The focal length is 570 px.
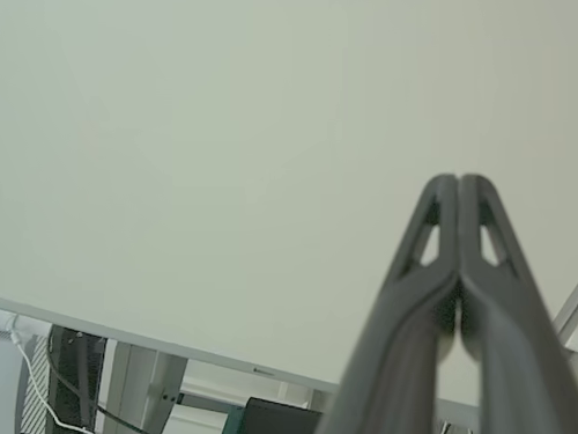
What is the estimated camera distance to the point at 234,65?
28.92 inches

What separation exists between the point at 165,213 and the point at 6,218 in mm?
221

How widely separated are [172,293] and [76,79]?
1.133 feet

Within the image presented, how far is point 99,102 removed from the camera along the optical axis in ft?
2.618

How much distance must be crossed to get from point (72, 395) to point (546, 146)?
1.031 metres

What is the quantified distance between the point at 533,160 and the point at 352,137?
25.1cm

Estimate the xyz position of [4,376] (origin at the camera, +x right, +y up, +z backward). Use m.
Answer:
(-0.469, -0.268, -1.164)

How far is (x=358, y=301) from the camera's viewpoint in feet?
2.991

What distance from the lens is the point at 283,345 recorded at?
99.1 centimetres

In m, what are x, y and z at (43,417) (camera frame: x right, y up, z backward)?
(-0.466, -0.391, -1.333)

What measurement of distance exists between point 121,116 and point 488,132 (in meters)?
0.472

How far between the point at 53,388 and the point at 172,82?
745 millimetres

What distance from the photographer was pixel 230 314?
0.969 metres

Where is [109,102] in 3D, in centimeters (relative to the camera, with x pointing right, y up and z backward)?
(-21.8, 14.7, -79.5)

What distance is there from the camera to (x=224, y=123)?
0.782 metres

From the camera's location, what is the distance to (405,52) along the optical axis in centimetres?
68.0

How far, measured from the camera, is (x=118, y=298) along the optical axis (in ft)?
3.223

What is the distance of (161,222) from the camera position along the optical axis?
35.05 inches
